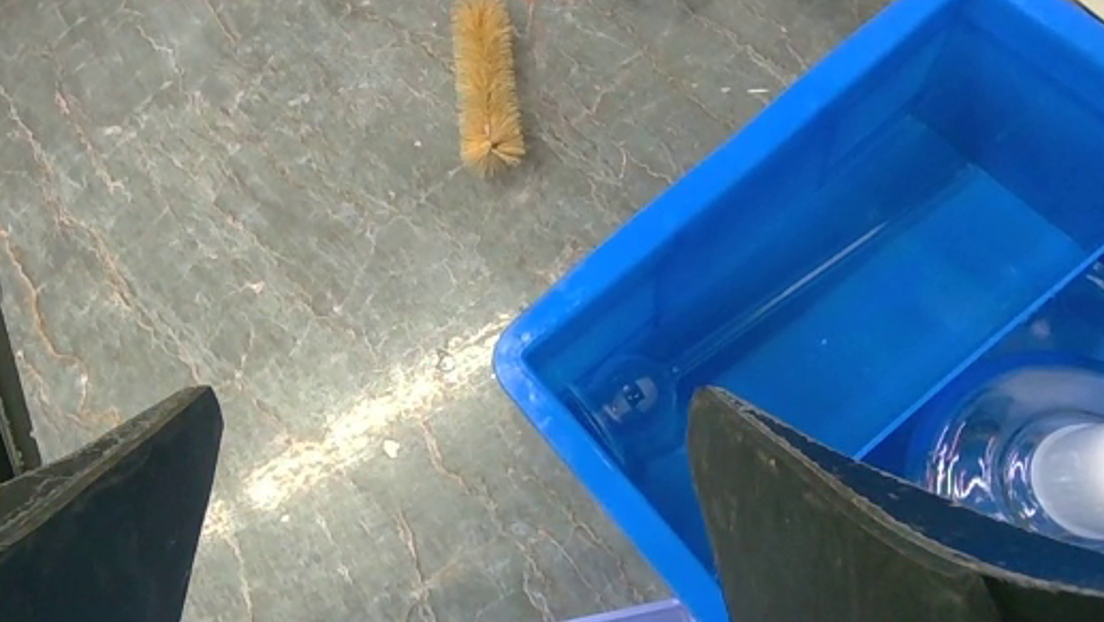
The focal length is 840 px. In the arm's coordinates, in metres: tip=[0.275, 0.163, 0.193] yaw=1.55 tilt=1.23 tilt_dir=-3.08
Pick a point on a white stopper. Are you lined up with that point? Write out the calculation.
White stopper: at (1090, 469)
Where the gripper would land, going straight down: (559, 515)
Gap right in the image ≈ 0.135 m
Gap up in the image ≈ -0.003 m
Image right, in the arm's axes = (cos(yaw), sin(yaw)) = (cos(1.55), sin(1.55)) = (0.021, 1.000)
Image up, in the arm's axes = (-sin(yaw), cos(yaw)) = (-1.000, 0.021)
Move = gap right × image right + gap up × image up = 0.135 × (0.021, 1.000) + (-0.003) × (-1.000, 0.021) = (0.006, 0.135) m
Target = tip + move = (0.275, 0.163) + (0.006, 0.135) = (0.281, 0.298) m
Distance to move = √(0.006² + 0.135²) = 0.135 m
Lined up (within 0.02 m)? 0.135 ≥ 0.02, so no
